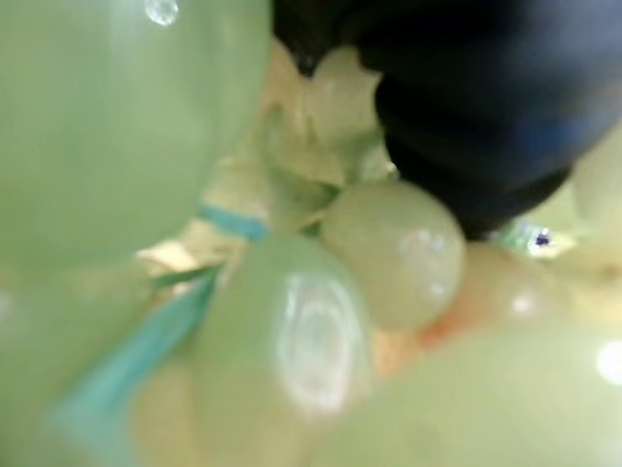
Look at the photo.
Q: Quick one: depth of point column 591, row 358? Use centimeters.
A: 6.1 centimeters
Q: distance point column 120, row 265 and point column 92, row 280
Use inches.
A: 0.3 inches
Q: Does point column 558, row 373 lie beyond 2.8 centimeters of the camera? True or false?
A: true
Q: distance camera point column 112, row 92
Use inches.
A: 2.8 inches
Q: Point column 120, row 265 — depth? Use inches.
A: 3.6 inches
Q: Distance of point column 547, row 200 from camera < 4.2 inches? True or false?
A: true
